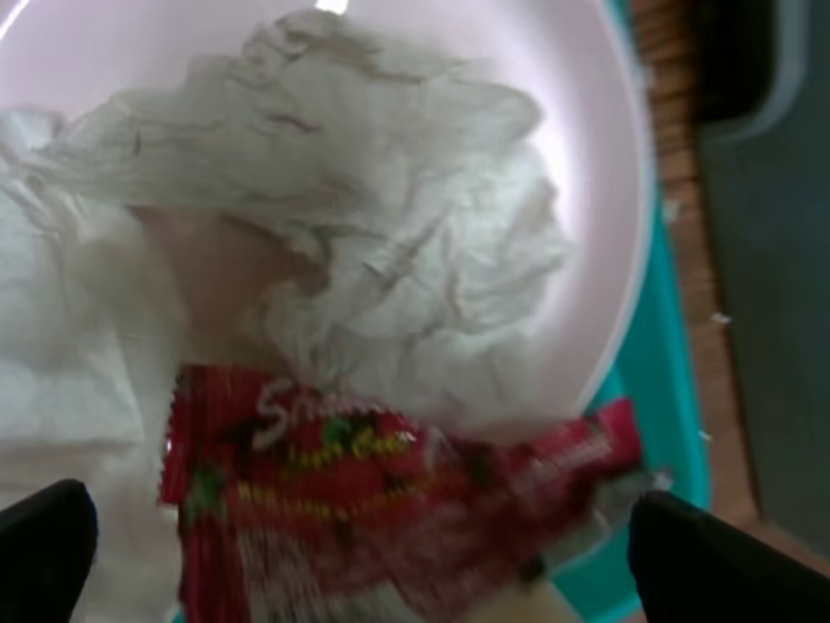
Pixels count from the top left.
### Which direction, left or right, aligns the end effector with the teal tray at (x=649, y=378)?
Right.

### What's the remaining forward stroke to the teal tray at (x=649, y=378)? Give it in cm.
8.1 cm.

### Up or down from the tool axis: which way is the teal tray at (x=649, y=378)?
Down.

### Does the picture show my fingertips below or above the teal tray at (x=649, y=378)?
Below.

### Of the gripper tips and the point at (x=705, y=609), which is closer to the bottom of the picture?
The point at (x=705, y=609).

